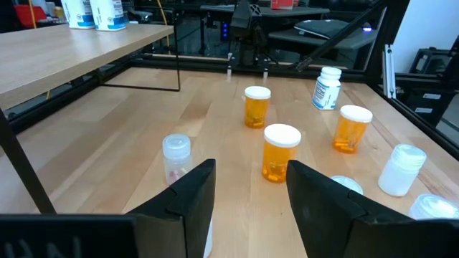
Input: Cropping away the half of the image without the orange bottle at <356, 115>, which half would be kept, left or right?
Output: Right.
Input: If you stood in front of the camera looking at it, would the white bottle at <327, 84> be on your right?
Output: No.
